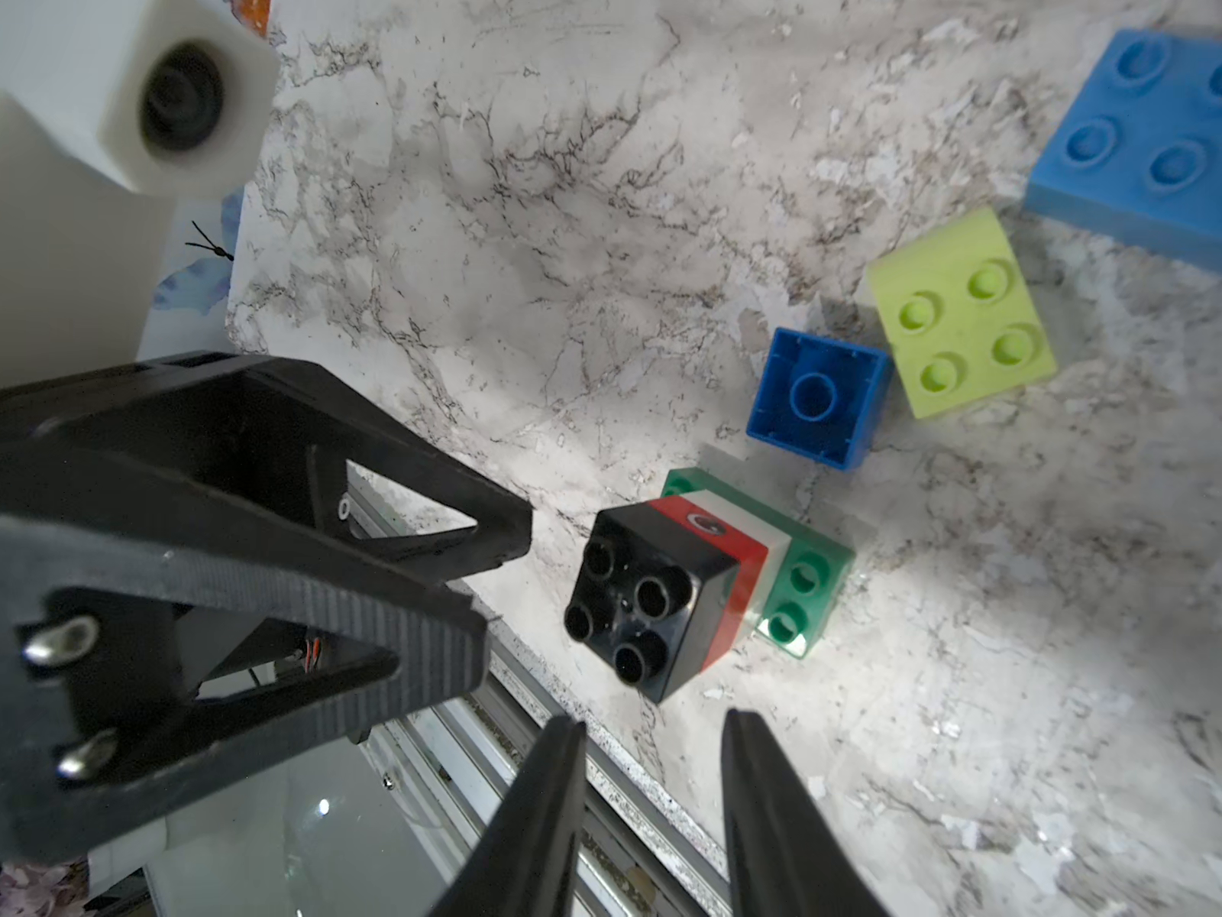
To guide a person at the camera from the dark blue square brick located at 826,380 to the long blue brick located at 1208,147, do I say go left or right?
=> right
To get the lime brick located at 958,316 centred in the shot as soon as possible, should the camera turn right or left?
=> right
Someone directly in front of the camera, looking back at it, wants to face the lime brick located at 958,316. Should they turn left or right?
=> left
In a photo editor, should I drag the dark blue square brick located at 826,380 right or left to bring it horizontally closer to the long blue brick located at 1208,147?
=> right
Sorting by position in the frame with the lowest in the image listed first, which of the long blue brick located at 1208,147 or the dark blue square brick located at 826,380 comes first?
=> the dark blue square brick
